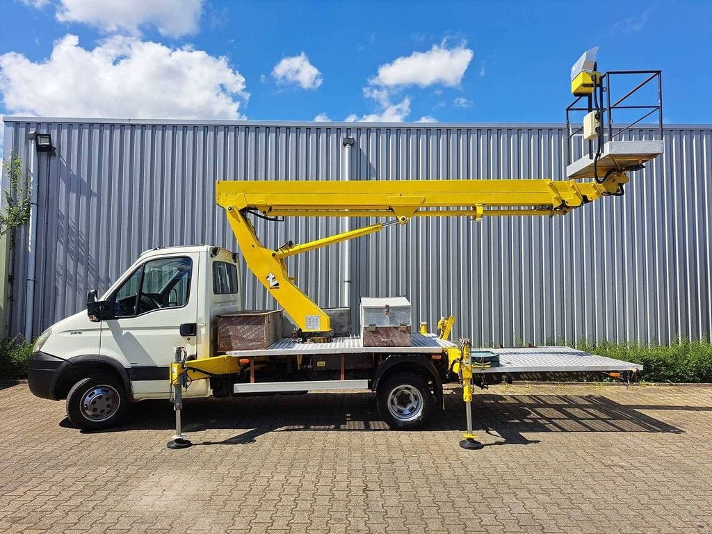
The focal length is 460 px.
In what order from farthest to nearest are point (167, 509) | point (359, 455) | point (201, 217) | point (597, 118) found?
point (201, 217) → point (597, 118) → point (359, 455) → point (167, 509)

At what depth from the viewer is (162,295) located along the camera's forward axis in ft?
20.7

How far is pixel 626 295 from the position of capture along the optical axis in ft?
34.1

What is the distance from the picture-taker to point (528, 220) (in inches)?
414

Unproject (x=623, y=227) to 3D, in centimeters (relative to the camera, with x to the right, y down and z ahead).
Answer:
(611, -91, 1053)

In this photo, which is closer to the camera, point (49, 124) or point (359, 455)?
point (359, 455)

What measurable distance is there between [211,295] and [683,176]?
1078cm

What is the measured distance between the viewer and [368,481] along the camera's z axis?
449 centimetres

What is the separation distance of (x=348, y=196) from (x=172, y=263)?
2.63 m

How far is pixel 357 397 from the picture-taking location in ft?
26.4

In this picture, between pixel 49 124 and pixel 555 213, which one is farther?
pixel 49 124

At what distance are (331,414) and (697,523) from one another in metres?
4.51

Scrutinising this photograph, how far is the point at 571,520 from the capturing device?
3.74 metres

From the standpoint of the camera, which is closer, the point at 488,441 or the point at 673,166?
the point at 488,441

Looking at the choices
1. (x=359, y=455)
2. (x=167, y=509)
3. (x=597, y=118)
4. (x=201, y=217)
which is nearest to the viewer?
(x=167, y=509)

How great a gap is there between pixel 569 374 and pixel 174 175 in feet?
29.2

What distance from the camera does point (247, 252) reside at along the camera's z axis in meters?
6.66

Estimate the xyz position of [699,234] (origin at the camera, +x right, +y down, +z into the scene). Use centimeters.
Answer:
(786, -74, 1055)

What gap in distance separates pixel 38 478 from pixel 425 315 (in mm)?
7457

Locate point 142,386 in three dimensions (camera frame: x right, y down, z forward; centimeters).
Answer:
(-282, 158, 607)

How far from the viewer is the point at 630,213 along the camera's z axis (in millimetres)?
10555

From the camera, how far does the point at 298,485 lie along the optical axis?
4395mm

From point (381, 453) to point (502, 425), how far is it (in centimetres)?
203
